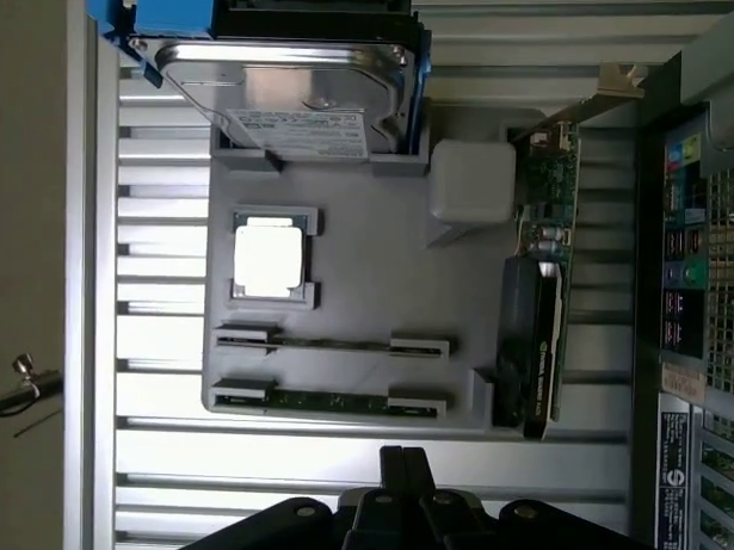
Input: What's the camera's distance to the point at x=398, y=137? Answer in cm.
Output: 24.6 cm
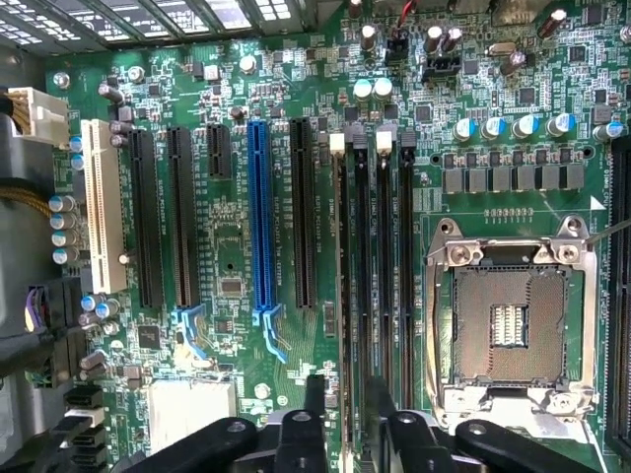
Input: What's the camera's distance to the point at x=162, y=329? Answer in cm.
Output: 20.7 cm
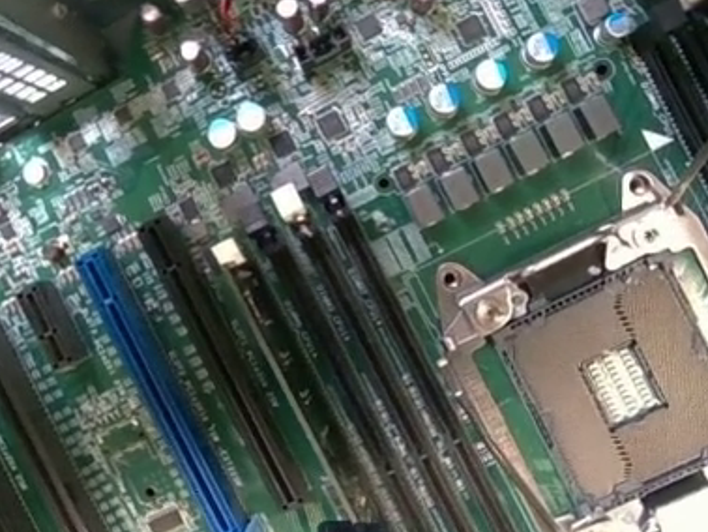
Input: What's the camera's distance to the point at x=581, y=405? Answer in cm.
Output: 21.0 cm
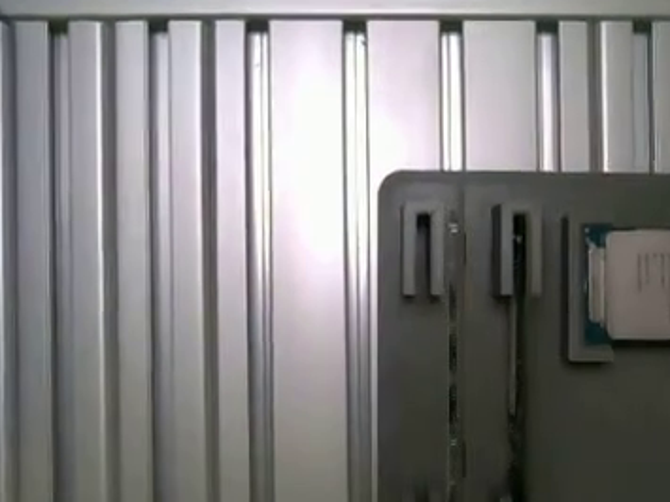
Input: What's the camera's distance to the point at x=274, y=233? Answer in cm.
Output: 30.5 cm
